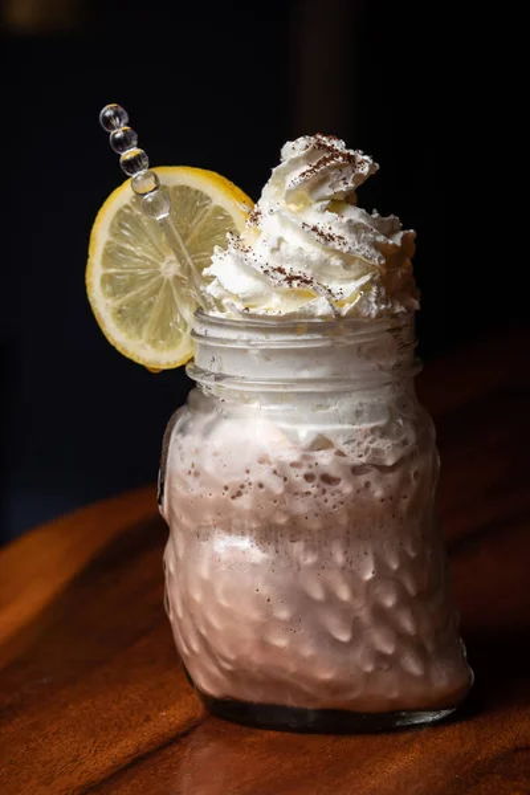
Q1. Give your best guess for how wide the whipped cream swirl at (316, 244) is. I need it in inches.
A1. Close to 2.4 inches.

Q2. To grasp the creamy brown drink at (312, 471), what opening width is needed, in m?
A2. Close to 0.083 meters.

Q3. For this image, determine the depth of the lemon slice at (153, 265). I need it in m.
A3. Somewhere near 0.665 meters.

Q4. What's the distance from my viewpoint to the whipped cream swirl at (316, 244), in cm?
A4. Maybe 61.1 centimeters.

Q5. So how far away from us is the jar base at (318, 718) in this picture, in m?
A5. Roughly 0.610 meters from the viewpoint.

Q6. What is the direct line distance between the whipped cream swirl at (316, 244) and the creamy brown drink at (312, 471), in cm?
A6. Somewhere around 7.1 centimeters.

